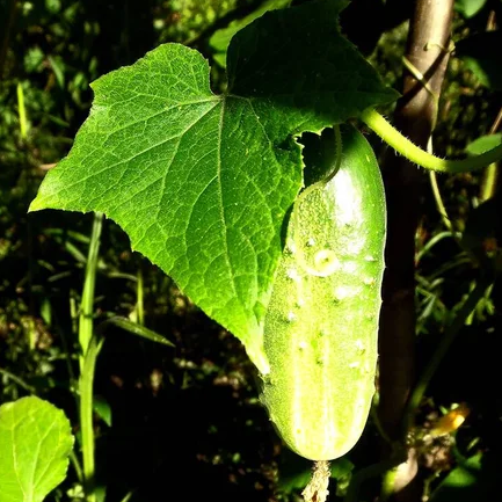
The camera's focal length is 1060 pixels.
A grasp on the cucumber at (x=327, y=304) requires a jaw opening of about 4.2 cm.
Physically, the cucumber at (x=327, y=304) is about 13.7 cm in length.
